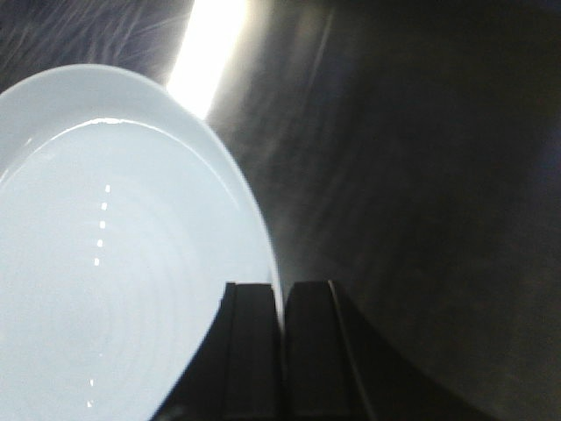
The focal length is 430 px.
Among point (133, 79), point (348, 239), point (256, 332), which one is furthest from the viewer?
point (348, 239)

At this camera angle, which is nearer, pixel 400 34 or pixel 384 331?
pixel 384 331

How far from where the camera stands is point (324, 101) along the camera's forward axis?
0.875ft

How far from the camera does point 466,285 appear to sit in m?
0.22

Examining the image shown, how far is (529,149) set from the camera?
242mm

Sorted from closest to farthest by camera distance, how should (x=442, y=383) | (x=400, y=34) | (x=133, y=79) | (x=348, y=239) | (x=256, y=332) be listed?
(x=256, y=332), (x=133, y=79), (x=442, y=383), (x=348, y=239), (x=400, y=34)

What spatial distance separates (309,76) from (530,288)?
0.560 ft

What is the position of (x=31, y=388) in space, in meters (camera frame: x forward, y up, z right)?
(0.150, -0.066, -0.085)

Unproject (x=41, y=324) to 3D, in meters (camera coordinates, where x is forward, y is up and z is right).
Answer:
(0.154, -0.045, -0.083)

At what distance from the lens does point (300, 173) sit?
0.25 metres

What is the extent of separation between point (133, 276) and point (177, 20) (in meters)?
0.23

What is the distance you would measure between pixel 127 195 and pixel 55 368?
64 mm

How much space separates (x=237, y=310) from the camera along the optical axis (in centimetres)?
9.7

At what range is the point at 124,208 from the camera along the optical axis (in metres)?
0.15

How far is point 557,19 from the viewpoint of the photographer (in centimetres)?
26.5

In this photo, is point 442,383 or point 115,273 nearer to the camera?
point 115,273

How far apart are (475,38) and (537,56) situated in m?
0.04

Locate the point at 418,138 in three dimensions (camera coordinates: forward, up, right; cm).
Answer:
(25.1, 3.4, 8.0)

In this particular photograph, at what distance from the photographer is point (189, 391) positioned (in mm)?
73

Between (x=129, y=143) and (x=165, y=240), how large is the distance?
0.118 feet

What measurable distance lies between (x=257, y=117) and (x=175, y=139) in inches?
4.97

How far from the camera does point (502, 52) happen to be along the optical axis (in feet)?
0.87

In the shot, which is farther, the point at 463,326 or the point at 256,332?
the point at 463,326
